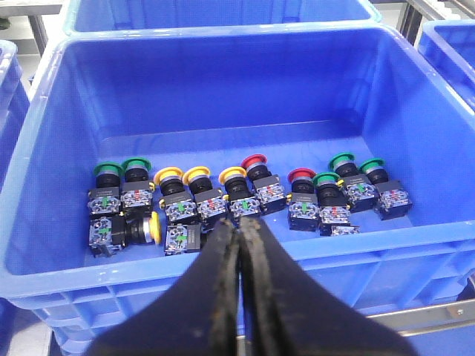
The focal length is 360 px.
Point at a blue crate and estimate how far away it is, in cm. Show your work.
Pixel: (87, 15)
Edges: (66, 17), (381, 17)
Size in the image = 381 - 66 = 315 px
Physical size ≈ 42.0 cm
Depth = focal length · physical size / size in the image = 360 · 42.0 / 315 = 48.0 cm
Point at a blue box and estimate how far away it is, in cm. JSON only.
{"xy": [456, 55], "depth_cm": 44.4}
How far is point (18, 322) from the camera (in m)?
0.35
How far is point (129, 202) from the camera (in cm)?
42.9
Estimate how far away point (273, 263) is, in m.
0.08
